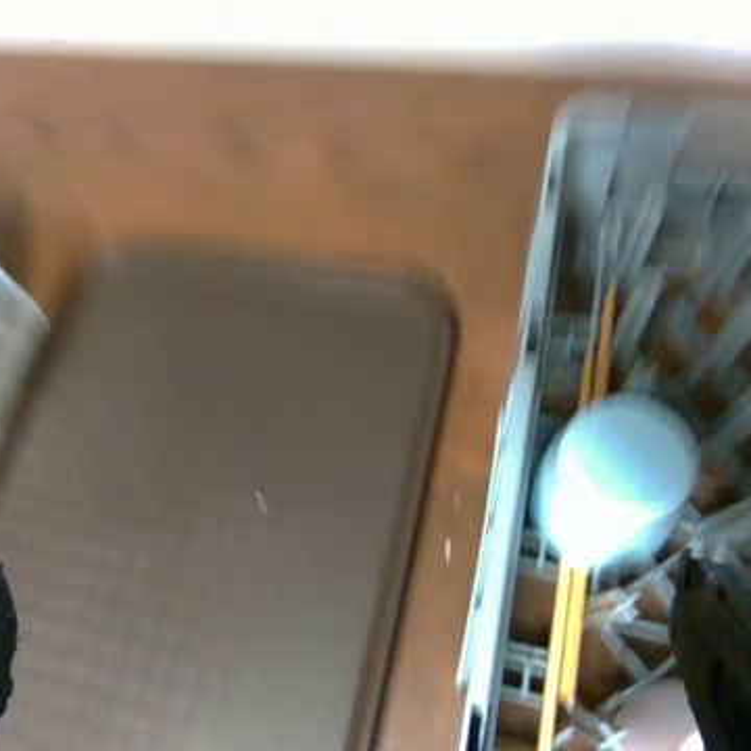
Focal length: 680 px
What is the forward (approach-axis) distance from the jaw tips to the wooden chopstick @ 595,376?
approximately 29.0 cm
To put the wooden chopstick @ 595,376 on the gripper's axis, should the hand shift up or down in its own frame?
down
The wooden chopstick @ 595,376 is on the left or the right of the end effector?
right
